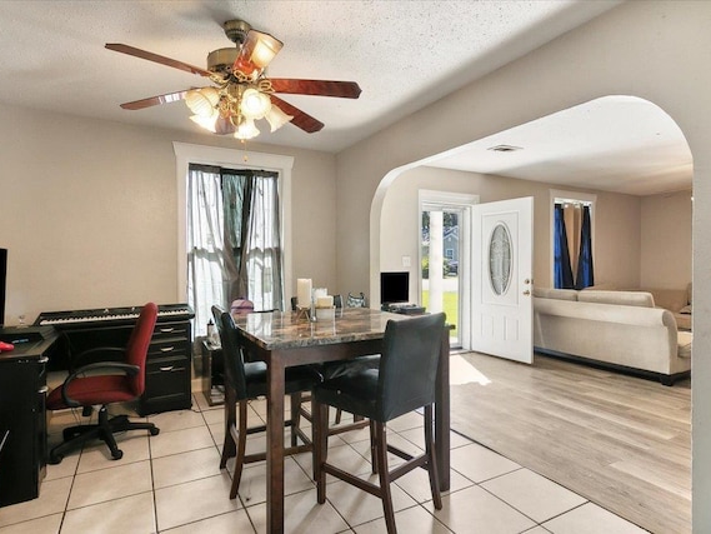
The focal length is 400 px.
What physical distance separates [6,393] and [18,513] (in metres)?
0.64

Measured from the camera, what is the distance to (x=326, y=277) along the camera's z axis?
4.89 metres

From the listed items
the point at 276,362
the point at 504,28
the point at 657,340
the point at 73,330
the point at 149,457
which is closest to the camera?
the point at 276,362

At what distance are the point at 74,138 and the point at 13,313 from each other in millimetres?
1623

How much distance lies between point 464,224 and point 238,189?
3234 millimetres

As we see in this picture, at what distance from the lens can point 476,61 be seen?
261 cm

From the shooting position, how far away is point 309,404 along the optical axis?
3.92 meters

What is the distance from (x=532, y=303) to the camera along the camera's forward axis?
17.1 feet

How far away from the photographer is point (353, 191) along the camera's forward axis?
179 inches

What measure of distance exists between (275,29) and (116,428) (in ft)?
9.60

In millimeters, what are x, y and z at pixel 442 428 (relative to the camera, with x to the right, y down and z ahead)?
(506, 936, 2326)

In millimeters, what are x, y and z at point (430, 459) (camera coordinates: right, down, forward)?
(401, 1033, 2151)

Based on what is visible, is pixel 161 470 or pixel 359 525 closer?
pixel 359 525

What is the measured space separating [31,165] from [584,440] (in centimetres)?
501

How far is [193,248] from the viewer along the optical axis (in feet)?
13.8

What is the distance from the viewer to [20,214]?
3.41 m

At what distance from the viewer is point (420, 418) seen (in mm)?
3401

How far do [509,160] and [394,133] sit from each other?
205 cm

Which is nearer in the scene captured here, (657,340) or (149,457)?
(149,457)

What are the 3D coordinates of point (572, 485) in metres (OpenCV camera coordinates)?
(1.28, 1.29, 2.36)

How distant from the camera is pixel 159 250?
399 centimetres

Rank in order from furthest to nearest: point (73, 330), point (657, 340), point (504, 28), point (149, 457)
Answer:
point (657, 340)
point (73, 330)
point (149, 457)
point (504, 28)

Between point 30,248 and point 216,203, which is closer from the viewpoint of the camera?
point 30,248
